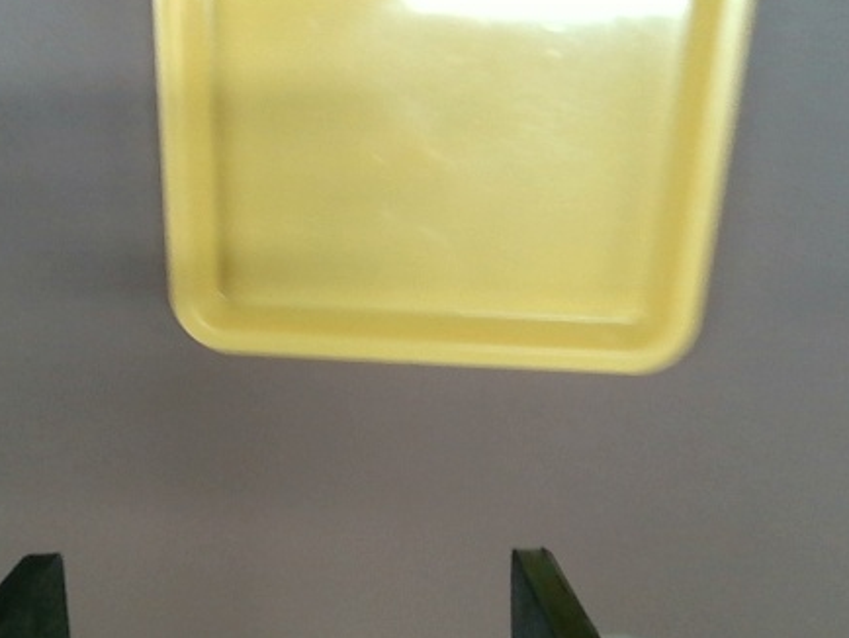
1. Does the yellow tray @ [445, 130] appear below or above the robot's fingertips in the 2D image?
above
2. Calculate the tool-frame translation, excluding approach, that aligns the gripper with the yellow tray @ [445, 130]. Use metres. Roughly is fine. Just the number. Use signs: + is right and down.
0.08, -0.12
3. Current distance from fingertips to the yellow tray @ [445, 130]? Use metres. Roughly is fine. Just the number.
0.35
